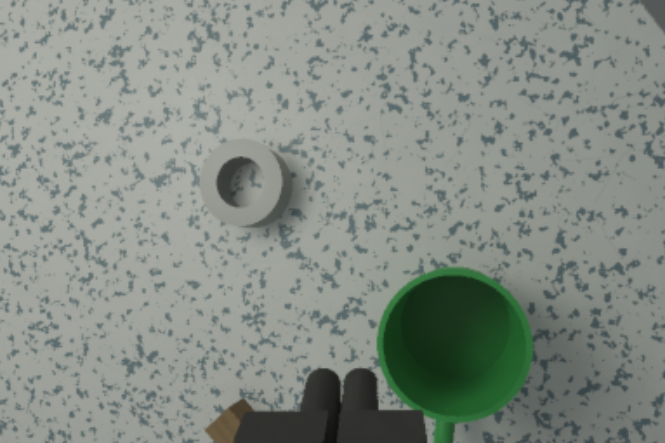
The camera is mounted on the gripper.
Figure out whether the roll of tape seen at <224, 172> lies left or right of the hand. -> left
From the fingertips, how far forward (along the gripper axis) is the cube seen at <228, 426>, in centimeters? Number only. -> 12.4
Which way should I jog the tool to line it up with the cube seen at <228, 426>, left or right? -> left
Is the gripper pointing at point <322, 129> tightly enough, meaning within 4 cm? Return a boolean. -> false
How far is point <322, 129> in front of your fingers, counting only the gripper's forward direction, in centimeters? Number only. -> 19.3
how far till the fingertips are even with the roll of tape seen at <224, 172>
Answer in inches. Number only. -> 7.2
